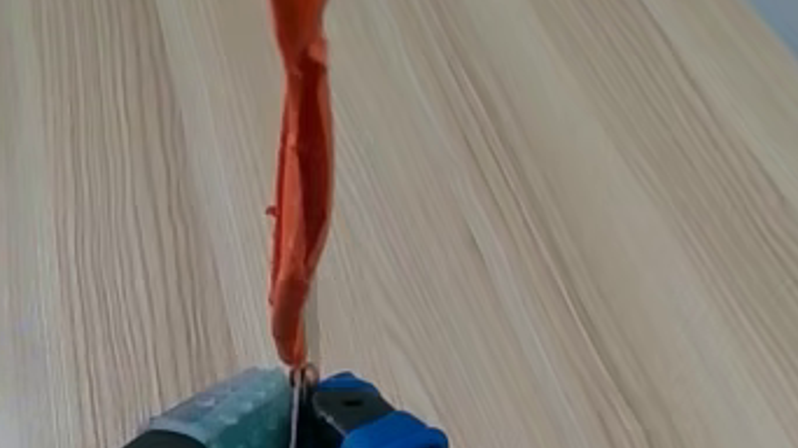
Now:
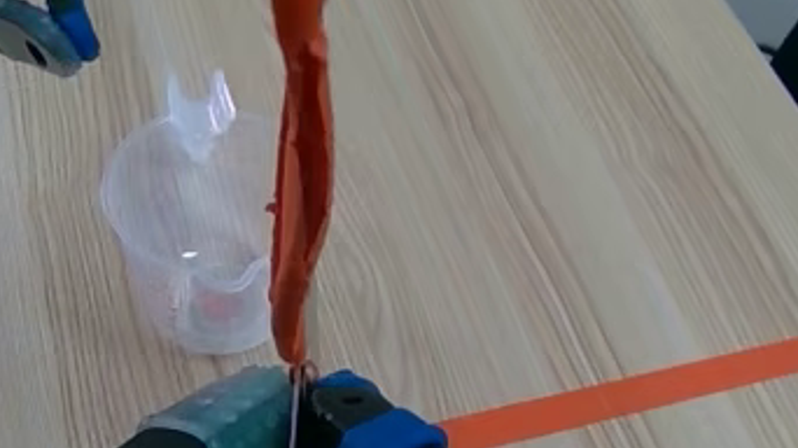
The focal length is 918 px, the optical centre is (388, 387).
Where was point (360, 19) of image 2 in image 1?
[504, 315]
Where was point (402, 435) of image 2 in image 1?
on the gripper
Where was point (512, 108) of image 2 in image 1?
[704, 432]
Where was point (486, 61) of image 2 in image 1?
[665, 365]
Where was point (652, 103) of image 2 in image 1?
out of view
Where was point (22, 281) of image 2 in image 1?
out of view
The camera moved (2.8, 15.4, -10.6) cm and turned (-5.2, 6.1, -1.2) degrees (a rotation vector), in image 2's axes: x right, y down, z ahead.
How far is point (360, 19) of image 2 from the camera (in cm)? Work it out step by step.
Same point in image 1: (504, 315)
Lens distortion: small
With the camera's turn undone = (504, 315) rotated by (5.2, -6.1, 1.2) degrees = (409, 233)
Parallax in y = 233 - 19 = 214 px
Pixels from centre = 233 - 387 = -154 px
Depth = (focal length · move down - pixels from centre · move ahead) / parallax = (918 · 15.4 - (-154) · (-10.6)) / 214 = (14137.2 - 1632.4) / 214 = 12504.8 / 214 = 58.4 cm
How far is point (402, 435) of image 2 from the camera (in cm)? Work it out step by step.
Same point in image 1: it moves with the camera, so can't triangulate
Estimated depth ≈ 10.3 cm
